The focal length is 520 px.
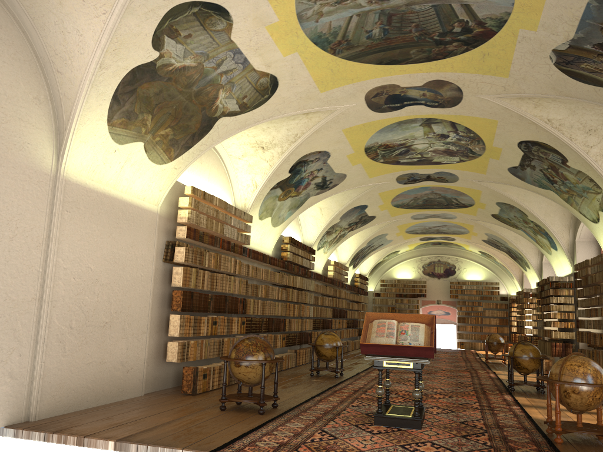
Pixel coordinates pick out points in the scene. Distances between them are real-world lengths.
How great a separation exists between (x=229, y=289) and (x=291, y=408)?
4685 mm

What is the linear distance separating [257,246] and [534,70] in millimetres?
10351

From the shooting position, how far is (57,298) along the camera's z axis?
8866mm

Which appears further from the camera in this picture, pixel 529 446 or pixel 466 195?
pixel 466 195

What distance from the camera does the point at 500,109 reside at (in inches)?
517

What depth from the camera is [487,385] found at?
15.8 metres

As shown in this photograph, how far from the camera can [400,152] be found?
1762cm

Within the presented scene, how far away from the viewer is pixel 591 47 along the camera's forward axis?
9.18 meters

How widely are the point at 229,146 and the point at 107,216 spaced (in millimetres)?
5575

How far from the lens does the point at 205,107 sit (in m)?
11.1

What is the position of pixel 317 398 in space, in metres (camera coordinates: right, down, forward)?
(0.35, 3.65, 11.75)

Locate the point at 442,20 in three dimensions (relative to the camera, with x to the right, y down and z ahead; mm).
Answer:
(2657, -4063, 9836)

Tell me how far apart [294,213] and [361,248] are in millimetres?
12529

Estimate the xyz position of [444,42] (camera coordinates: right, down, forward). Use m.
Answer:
(2.89, -3.94, 10.57)

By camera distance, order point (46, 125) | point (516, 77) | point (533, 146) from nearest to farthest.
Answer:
point (46, 125) < point (516, 77) < point (533, 146)

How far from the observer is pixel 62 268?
8988 mm

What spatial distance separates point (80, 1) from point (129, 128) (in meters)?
2.57

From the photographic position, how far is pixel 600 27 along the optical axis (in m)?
8.56

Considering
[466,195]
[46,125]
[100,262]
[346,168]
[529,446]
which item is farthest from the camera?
[466,195]

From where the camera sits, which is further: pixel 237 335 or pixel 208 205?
pixel 237 335

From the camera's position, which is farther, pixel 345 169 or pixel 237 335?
pixel 345 169

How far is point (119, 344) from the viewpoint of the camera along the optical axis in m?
10.5

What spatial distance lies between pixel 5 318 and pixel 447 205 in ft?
69.4
